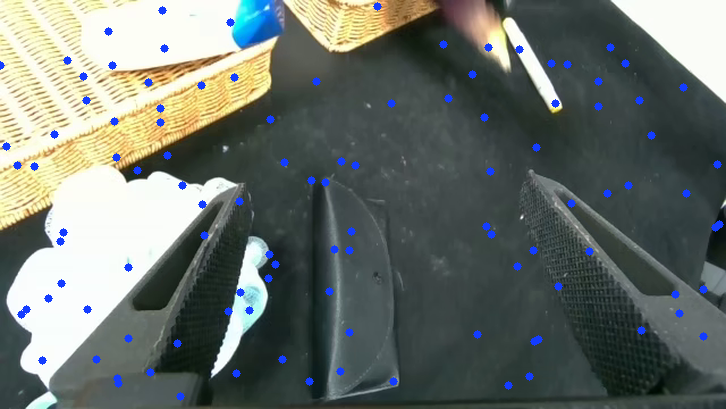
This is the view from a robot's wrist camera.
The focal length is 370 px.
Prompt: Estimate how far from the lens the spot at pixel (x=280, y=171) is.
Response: 13.6 in

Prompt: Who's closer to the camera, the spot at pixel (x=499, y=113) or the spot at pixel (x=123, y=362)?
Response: the spot at pixel (x=123, y=362)

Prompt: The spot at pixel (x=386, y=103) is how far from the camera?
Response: 16.3 in

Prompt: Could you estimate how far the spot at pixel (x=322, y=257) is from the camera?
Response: 11.7 in

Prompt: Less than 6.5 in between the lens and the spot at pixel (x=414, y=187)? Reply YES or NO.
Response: NO

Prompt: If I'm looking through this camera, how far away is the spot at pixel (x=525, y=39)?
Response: 20.8 in

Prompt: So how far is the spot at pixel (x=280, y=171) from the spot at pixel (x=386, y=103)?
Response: 5.9 in

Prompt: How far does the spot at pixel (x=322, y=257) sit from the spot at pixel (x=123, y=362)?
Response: 9.2 in

